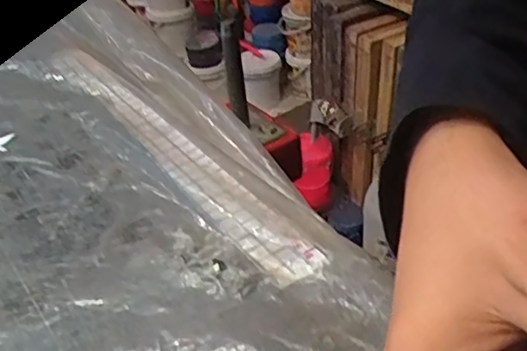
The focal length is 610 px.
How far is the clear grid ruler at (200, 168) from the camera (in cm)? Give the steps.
Edges: (72, 50), (321, 275)
Real size ≈ 21.6 cm
Apparent size = √((321 - 72)² + (275 - 50)²) = 336 px
Distance from the camera = focal length × real size / apparent size = 610 × 21.6 / 336 = 39.2 cm
